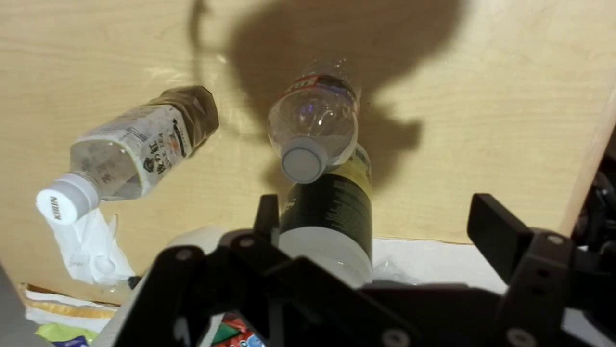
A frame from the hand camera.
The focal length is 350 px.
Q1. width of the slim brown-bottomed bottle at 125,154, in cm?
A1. Approximately 6.6 centimetres.

